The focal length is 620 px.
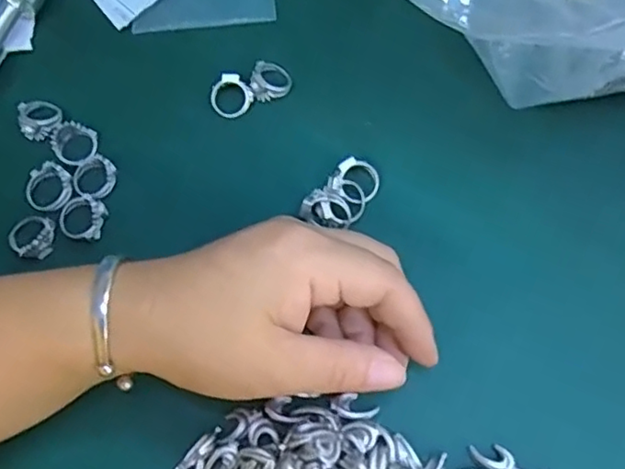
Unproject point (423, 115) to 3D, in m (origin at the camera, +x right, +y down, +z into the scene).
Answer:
(0.057, -0.061, 0.320)

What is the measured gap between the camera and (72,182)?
30.6 cm

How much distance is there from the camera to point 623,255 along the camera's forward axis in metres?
0.299

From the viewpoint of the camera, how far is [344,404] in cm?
26.6

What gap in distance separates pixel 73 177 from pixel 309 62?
136 mm

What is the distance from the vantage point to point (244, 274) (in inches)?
8.78

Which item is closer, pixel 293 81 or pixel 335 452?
pixel 335 452

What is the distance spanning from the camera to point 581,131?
315 millimetres

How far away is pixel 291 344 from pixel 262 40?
0.594 ft

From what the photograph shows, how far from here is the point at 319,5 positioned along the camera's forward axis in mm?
341

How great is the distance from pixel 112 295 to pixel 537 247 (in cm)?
20.6

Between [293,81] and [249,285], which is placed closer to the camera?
[249,285]

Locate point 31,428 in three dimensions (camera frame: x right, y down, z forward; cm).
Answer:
(-12.0, 8.3, 26.1)

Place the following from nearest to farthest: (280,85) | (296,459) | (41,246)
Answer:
(296,459) → (41,246) → (280,85)

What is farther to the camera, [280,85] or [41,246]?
[280,85]

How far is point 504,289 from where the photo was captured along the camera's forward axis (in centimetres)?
31.0

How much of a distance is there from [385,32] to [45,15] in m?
0.190

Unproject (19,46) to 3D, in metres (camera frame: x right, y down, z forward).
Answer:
(-0.160, -0.103, 0.334)

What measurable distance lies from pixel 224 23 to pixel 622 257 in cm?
23.7

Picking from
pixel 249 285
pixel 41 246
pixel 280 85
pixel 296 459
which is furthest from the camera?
pixel 280 85

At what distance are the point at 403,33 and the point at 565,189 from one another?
4.55 inches

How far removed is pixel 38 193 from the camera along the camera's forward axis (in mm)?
305

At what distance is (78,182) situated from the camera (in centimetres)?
30.8
